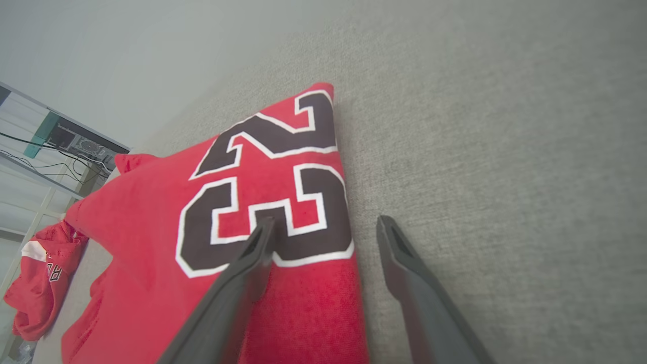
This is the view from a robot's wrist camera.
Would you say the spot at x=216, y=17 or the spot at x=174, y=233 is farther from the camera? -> The spot at x=216, y=17 is more distant.
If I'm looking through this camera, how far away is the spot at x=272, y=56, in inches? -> The spot at x=272, y=56 sits about 9.2 inches away.
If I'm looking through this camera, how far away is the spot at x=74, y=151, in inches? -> Approximately 50.0 inches.
